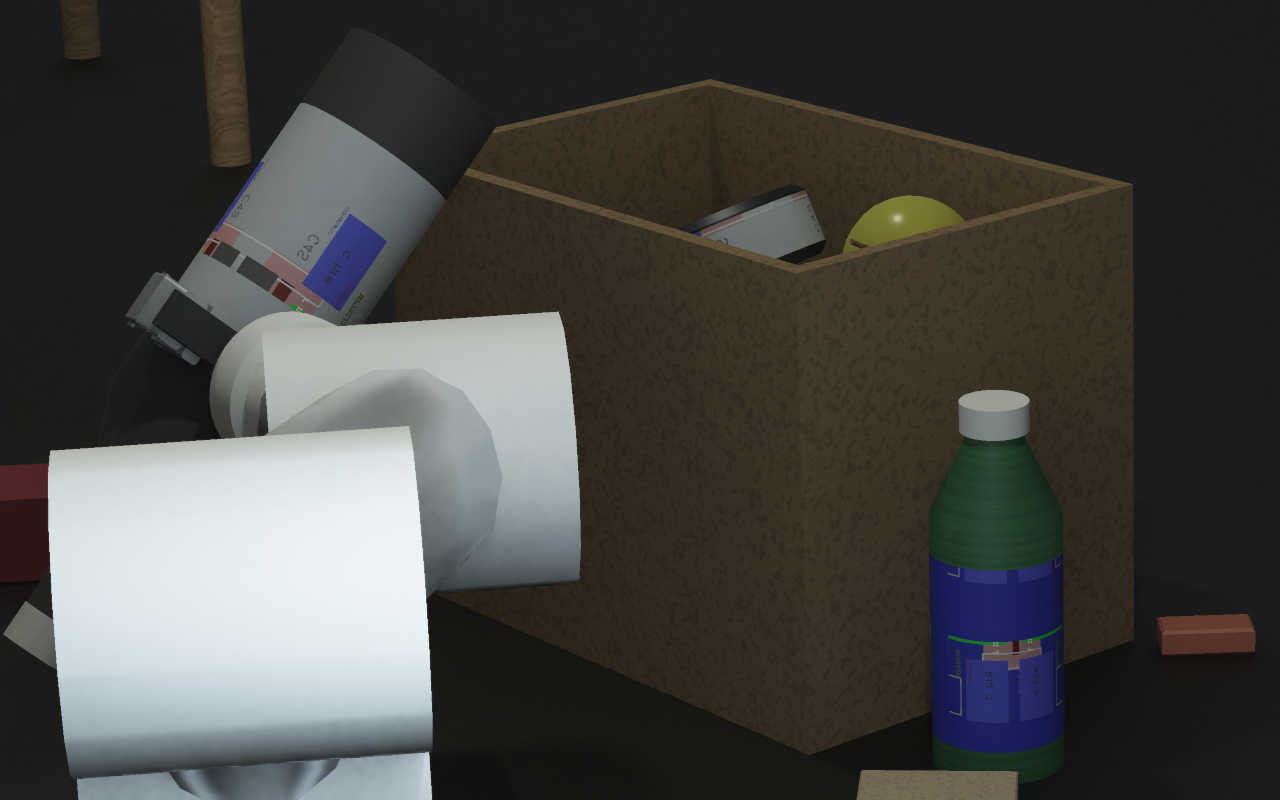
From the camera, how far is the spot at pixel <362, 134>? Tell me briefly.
Somewhere near 1.76 metres.
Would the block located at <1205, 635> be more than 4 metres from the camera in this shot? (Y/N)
N.
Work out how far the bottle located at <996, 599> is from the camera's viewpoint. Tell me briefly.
About 1.75 metres.
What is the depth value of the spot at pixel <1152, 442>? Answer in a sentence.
That's 2.20 metres.
